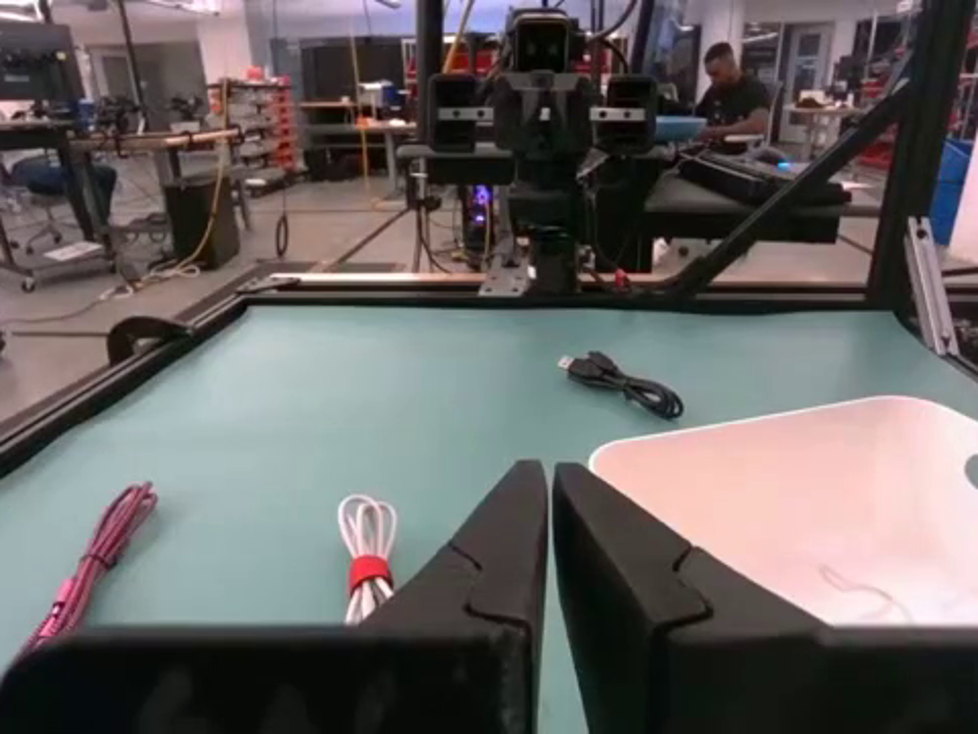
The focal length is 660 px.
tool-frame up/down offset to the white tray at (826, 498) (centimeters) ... 13 down
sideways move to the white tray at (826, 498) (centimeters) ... 18 right
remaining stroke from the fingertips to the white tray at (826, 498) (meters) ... 0.22
